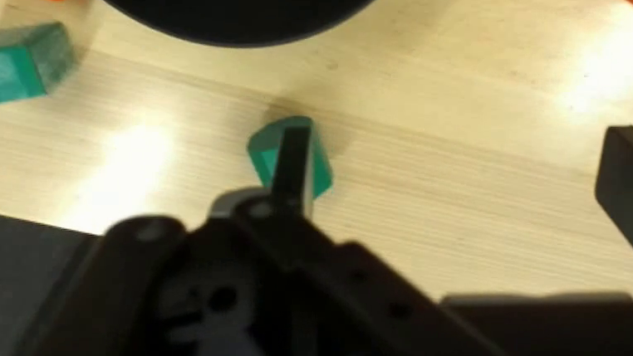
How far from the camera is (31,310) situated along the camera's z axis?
1588mm

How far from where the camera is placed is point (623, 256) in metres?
0.393

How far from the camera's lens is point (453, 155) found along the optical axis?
1.179 ft

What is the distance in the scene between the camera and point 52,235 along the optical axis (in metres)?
1.461

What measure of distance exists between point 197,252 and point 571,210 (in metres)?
0.319

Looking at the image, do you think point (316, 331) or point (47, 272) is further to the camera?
point (47, 272)

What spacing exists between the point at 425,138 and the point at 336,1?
12.2 cm

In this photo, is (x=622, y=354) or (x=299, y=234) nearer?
(x=622, y=354)

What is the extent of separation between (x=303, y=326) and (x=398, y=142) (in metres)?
0.264

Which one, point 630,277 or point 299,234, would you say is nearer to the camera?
point 299,234

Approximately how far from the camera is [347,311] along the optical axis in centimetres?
8.5

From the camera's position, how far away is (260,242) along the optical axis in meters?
0.109

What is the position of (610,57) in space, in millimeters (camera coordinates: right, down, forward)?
(163, -67, 324)

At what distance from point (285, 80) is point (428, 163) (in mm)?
99

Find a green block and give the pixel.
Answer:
(318, 165)

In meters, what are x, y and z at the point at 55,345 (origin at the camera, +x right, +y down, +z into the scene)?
(-0.035, 0.022, 0.087)

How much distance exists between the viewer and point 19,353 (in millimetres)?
1666

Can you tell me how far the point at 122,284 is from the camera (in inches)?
3.85
